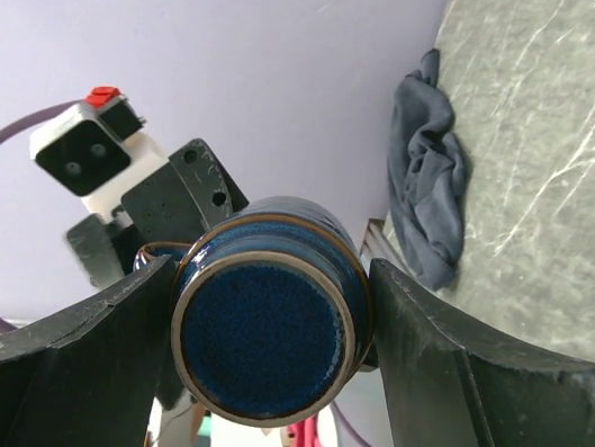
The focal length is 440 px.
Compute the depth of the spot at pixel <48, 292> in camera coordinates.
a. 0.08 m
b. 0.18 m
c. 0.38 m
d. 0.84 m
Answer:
d
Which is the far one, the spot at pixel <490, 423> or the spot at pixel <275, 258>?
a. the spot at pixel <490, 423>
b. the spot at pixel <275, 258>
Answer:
b
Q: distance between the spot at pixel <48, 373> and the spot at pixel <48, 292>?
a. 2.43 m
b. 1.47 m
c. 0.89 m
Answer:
c
